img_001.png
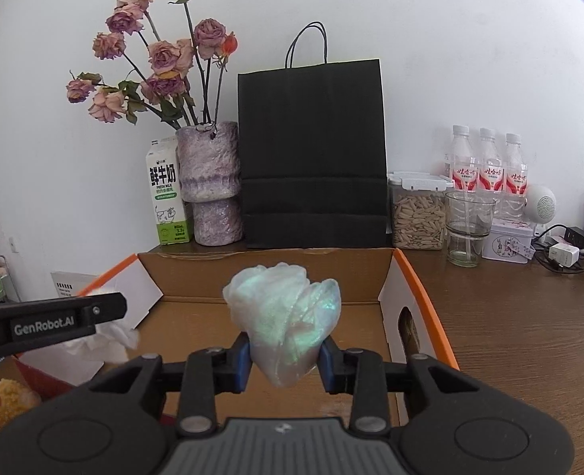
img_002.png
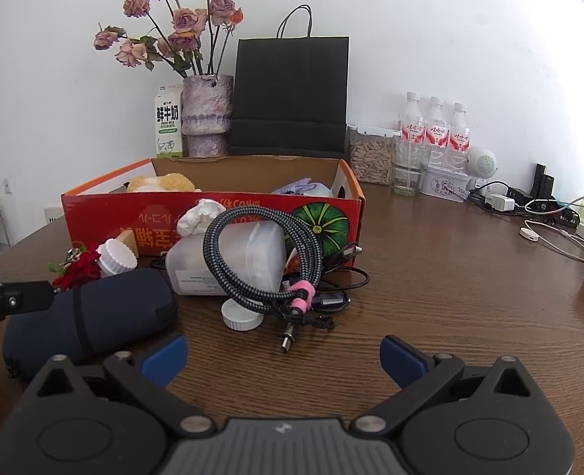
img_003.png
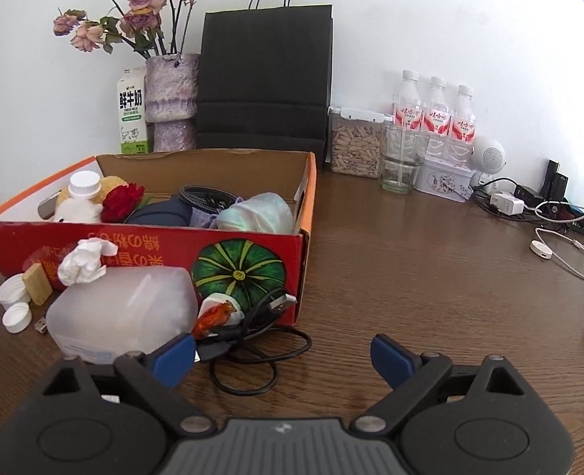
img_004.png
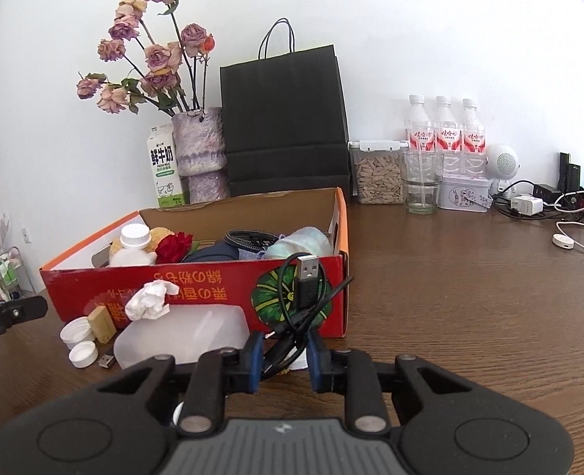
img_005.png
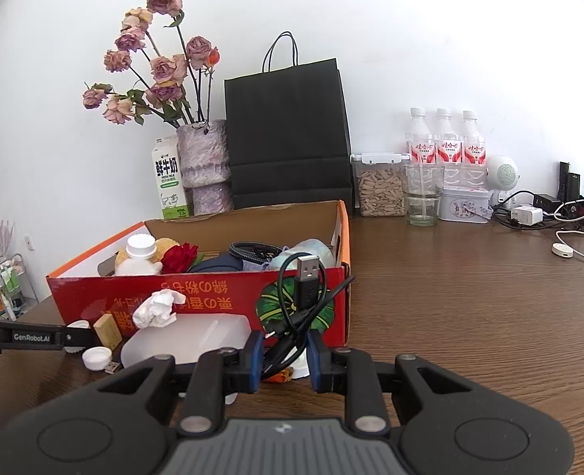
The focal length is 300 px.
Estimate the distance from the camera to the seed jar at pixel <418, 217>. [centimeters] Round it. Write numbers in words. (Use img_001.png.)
forty-eight centimetres

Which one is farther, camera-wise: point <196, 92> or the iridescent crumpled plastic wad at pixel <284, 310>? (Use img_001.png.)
point <196, 92>

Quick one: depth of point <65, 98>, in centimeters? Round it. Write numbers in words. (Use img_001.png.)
sixty-eight centimetres

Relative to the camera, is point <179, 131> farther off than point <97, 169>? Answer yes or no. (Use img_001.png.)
no

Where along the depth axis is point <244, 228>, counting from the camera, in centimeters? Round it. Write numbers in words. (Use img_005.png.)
forty-four centimetres

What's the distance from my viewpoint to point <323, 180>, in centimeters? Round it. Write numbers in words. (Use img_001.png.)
forty-nine centimetres

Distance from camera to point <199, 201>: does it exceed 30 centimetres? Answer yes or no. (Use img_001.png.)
yes

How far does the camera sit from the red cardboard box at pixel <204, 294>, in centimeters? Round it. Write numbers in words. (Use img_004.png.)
twenty-two centimetres

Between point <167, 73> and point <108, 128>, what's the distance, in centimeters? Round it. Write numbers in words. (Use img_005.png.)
forty-seven centimetres

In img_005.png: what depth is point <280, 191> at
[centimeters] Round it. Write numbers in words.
sixty-two centimetres

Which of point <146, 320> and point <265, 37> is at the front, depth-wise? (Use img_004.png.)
point <146, 320>

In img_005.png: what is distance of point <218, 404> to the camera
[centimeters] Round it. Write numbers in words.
six centimetres

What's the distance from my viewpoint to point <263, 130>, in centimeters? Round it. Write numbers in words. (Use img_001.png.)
fifty centimetres

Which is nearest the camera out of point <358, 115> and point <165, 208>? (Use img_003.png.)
point <165, 208>

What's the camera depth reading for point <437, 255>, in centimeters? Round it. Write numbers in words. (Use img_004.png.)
thirty-four centimetres

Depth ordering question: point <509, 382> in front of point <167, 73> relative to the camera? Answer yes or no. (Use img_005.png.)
yes

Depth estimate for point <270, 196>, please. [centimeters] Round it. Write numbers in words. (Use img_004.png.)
forty-two centimetres

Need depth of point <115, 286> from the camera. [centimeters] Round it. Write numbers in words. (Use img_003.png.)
fifteen centimetres

